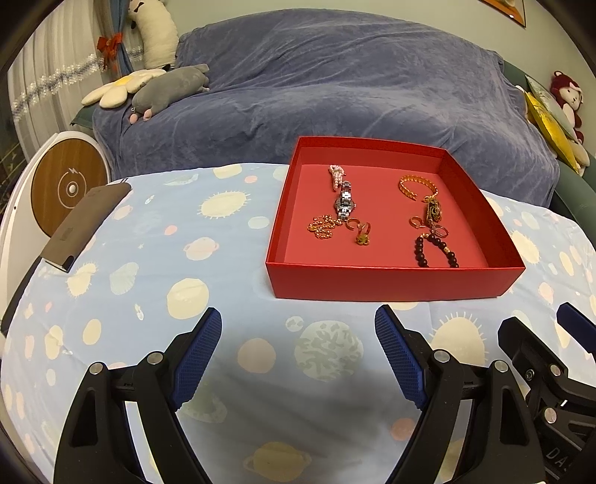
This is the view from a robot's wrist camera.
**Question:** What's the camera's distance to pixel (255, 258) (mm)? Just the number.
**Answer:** 227

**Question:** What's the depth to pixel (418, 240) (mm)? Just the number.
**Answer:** 226

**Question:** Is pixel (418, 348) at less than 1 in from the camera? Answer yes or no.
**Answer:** No.

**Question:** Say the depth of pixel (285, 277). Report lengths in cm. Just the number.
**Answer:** 17.1

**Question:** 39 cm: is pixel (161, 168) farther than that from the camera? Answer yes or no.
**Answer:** Yes.

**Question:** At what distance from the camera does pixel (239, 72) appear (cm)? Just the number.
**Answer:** 90.1

